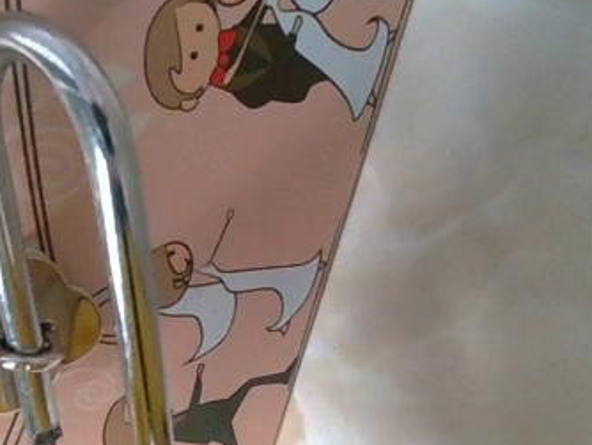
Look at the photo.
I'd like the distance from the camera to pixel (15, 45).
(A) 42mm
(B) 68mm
(B) 68mm
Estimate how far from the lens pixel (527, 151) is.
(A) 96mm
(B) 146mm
(A) 96mm
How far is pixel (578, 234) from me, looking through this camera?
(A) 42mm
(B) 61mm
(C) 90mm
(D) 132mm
(C) 90mm
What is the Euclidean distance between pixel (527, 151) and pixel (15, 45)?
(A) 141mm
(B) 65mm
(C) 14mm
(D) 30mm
(B) 65mm
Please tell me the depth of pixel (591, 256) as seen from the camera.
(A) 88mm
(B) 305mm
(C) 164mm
(A) 88mm
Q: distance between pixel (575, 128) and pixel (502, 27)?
19mm
